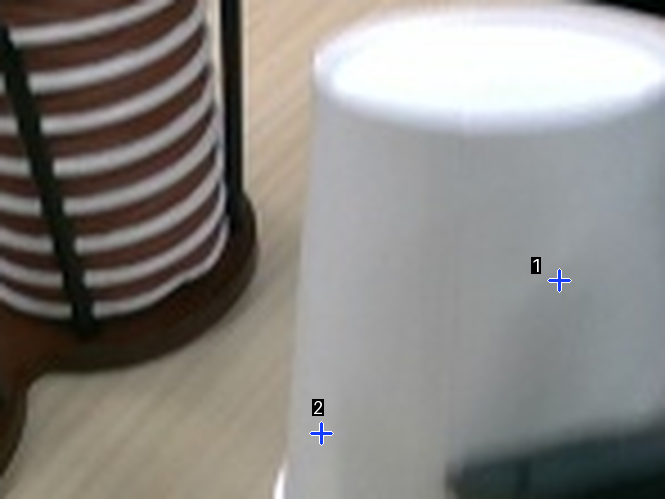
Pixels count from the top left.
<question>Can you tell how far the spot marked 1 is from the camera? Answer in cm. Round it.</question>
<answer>Roughly 14 centimeters.</answer>
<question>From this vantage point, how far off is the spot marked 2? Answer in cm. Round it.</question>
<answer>Roughly 16 centimeters.</answer>
